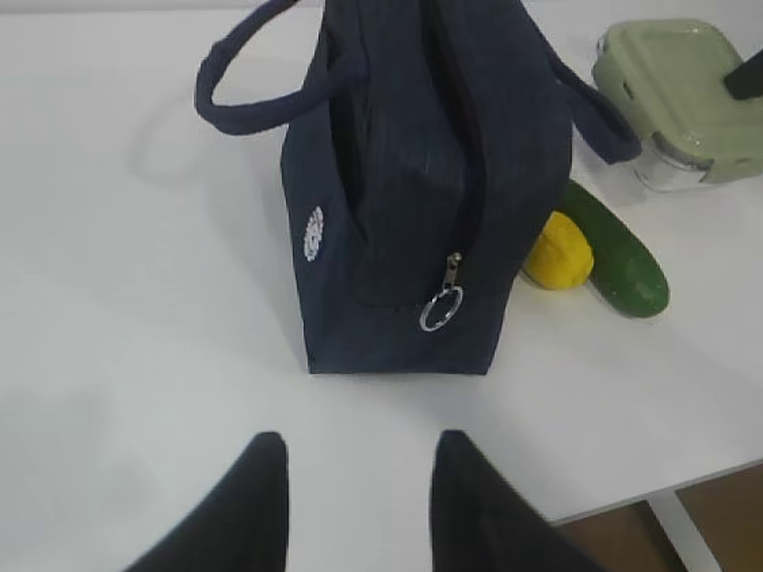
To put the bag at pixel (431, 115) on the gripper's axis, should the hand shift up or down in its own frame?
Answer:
For pointing at the bag at pixel (431, 115), the required vertical shift in gripper coordinates is up.
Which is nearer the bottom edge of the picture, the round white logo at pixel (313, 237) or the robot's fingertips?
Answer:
The robot's fingertips are nearer the bottom of the picture than the round white logo at pixel (313, 237).
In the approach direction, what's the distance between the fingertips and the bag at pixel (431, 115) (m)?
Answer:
About 0.226 metres along the axis.
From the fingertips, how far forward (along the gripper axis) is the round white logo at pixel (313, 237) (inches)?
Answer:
The round white logo at pixel (313, 237) is 11.8 inches ahead.
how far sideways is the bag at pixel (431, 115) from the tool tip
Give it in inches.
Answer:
1.4 inches to the right to line up with the bag at pixel (431, 115).
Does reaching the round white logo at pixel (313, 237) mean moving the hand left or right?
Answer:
It's left for the round white logo at pixel (313, 237).
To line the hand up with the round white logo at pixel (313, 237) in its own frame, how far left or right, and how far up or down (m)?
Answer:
To line the gripper up with the round white logo at pixel (313, 237) in its own frame, it should move 0.026 metres to the left and 0.034 metres down.
